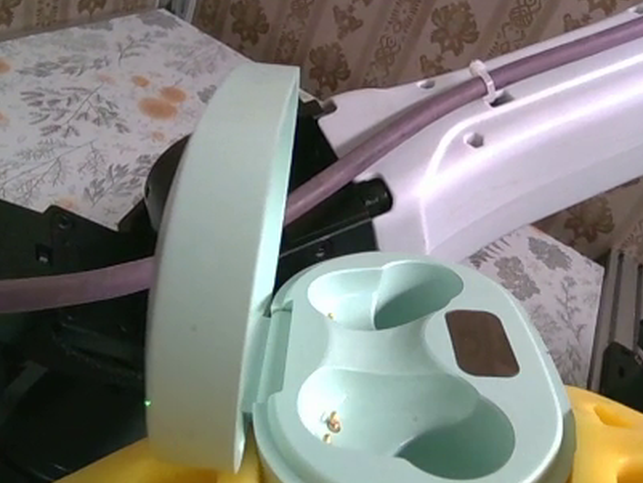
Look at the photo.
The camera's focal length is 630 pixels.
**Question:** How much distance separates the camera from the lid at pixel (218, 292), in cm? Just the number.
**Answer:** 6.2

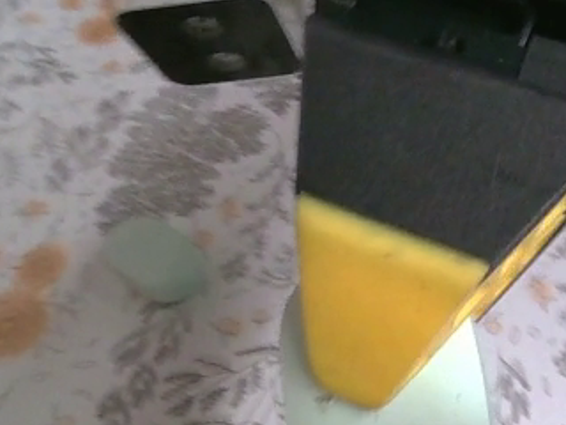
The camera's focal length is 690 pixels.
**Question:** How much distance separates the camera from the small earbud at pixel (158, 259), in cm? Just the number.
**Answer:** 43.0

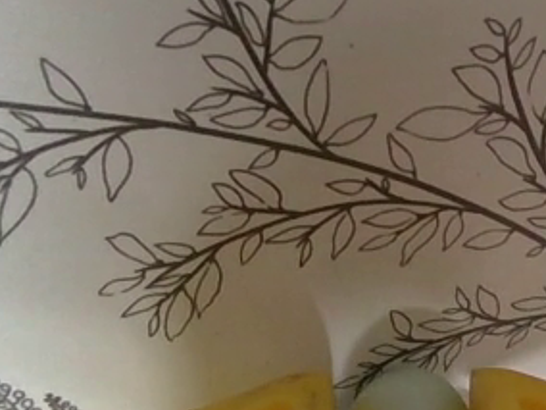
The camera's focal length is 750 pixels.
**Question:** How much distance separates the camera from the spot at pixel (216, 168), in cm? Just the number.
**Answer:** 7.8

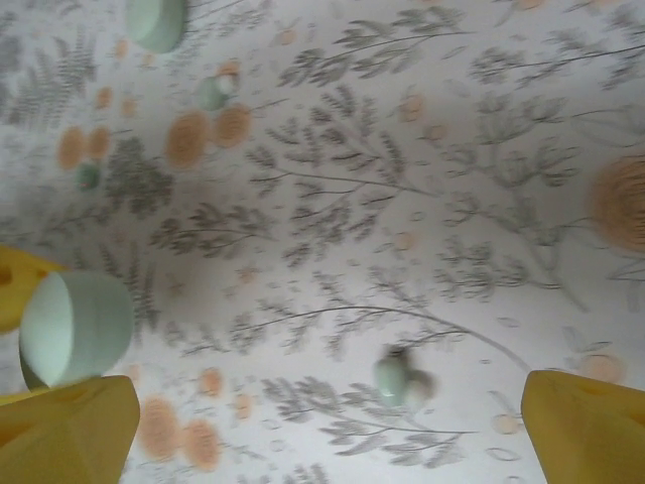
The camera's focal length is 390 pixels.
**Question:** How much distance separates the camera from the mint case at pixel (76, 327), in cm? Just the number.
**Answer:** 13.4

